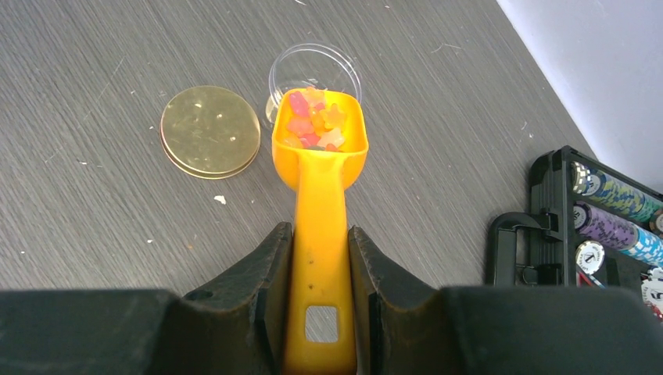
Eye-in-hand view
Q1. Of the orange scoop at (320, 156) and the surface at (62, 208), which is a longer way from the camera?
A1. The surface at (62, 208)

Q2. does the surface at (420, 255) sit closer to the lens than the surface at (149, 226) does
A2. No

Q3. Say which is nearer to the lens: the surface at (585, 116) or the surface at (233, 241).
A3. The surface at (233, 241)

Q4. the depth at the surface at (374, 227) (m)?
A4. 0.338m

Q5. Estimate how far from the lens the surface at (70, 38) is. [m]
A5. 0.276m

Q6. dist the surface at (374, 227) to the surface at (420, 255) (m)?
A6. 0.058m

